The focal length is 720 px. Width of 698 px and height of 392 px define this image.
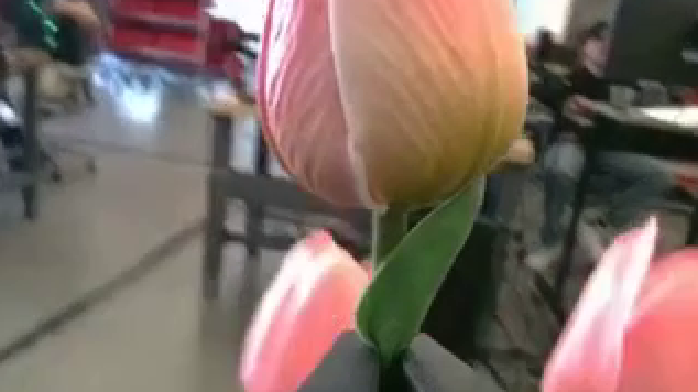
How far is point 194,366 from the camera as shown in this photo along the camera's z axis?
234.6cm

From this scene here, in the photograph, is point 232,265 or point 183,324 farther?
point 232,265

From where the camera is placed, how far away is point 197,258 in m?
3.275

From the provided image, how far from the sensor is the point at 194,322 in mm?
2663

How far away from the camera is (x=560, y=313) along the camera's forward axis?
115.96 inches

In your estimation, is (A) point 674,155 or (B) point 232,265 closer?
(A) point 674,155

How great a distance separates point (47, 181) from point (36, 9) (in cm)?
104.3

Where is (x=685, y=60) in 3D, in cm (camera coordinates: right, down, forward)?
(121.0, -48.4, 264.7)

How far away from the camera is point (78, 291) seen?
109.58 inches

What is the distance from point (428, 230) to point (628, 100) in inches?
114.01

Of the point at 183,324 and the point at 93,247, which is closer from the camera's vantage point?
the point at 183,324

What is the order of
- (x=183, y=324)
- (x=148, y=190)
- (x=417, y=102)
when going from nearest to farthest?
(x=417, y=102)
(x=183, y=324)
(x=148, y=190)

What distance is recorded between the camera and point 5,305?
2584 millimetres

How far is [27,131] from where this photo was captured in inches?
133.46

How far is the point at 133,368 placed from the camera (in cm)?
228.1

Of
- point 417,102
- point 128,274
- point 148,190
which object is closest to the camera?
point 417,102

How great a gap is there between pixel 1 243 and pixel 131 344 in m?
1.116

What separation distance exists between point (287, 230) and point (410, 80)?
119.15 inches

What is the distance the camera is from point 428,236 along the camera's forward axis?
0.326 feet

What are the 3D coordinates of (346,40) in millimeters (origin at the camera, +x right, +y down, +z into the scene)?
(0, -19, 92)

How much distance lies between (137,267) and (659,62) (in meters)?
2.226

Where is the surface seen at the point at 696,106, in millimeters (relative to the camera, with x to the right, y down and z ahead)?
(1289, -327, 2719)

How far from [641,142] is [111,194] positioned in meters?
2.750
